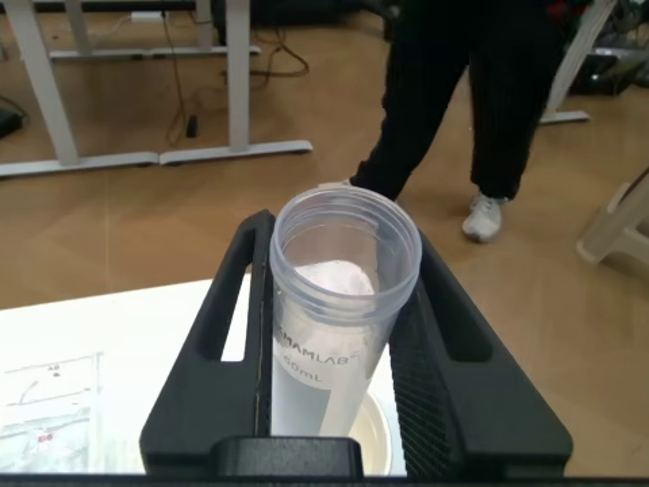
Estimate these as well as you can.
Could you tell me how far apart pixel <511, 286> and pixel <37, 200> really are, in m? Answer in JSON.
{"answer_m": 1.55}
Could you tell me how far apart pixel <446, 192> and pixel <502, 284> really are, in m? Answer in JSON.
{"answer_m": 0.45}
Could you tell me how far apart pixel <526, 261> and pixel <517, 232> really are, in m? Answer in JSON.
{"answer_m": 0.14}
